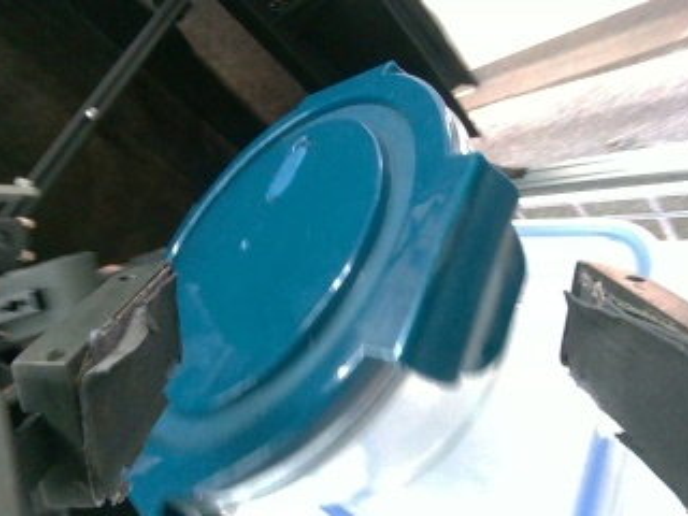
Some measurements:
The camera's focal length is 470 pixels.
[request] Please compute the straight-line distance between point <646, 392> and point <469, 87>. Use cm. Answer in JSON.
[reply] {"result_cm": 201.3}
[request] Please compute the straight-line distance between point <164, 145> and point <663, 416>. Use cm. Answer in JSON.
[reply] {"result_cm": 127.8}
[request] Please compute the straight-line distance between point <648, 379> and point <74, 388>. Use cm. Answer in JSON.
[reply] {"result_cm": 8.5}
[request] How much further away from here is point <403, 29> than point <646, 392> (cm)? Answer in JSON.
[reply] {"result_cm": 115.0}
[request] Which of point <648, 379> and point <469, 87> is at the front, depth-wise? Answer in JSON.
[reply] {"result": "point <648, 379>"}
[request] Point <74, 388>: more than 8 cm from the lens or not? Answer in JSON.
[reply] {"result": false}
[request] Checking: how far is point <164, 145> from my camera right now (cm)? Answer in JSON.
[reply] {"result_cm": 119.8}
